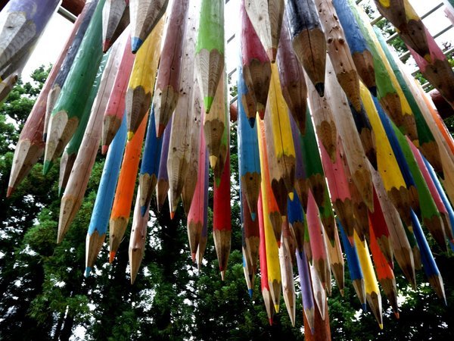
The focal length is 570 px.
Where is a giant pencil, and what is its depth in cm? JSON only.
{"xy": [85, 152], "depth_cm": 346.3}
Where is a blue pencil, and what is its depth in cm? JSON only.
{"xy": [104, 198], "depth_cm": 380.3}
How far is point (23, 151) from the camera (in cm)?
306.0
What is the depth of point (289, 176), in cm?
320.8
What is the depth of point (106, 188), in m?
3.846
